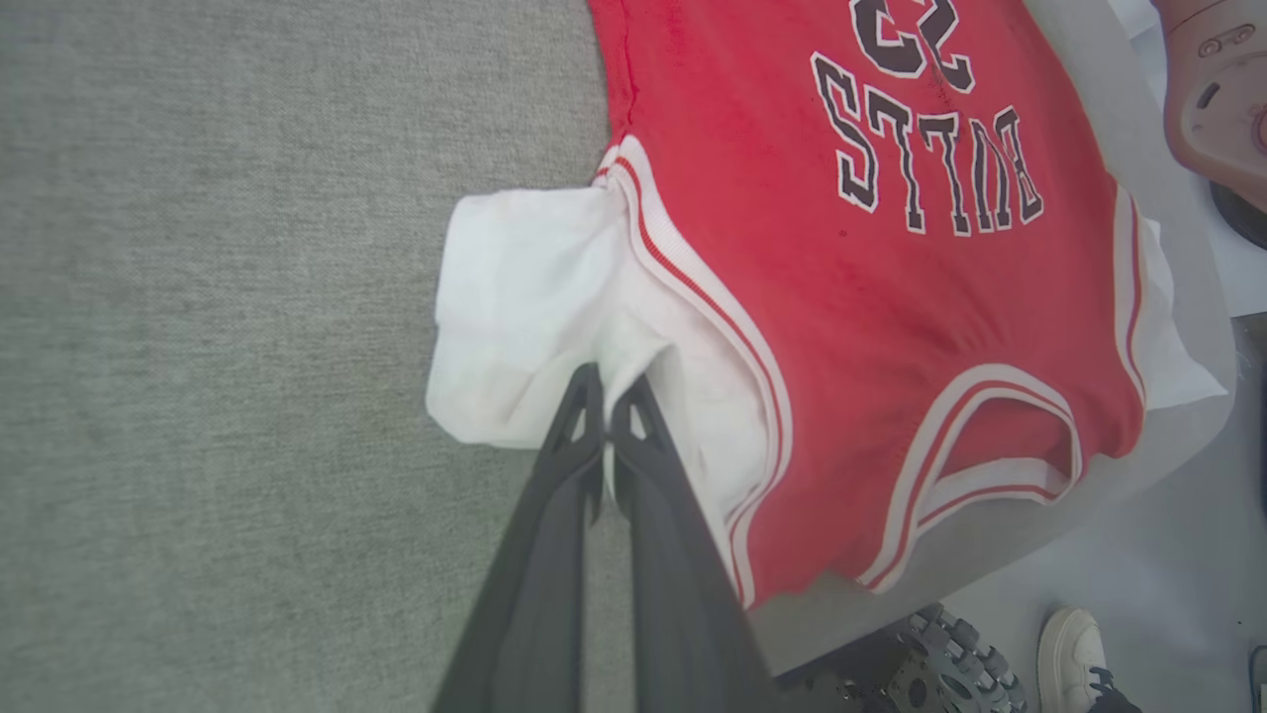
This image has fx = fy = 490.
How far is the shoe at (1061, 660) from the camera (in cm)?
60.7
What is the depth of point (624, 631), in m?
0.151
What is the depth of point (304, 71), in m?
0.130
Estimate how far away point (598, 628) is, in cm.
14.9
